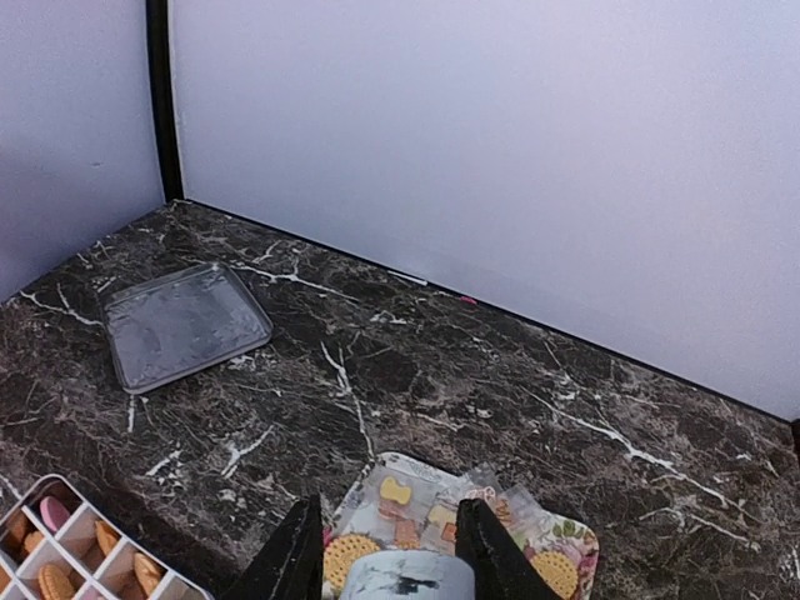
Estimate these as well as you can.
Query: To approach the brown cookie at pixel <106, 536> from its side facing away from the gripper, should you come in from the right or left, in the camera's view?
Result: left
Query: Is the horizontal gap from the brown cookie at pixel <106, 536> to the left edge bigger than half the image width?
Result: no
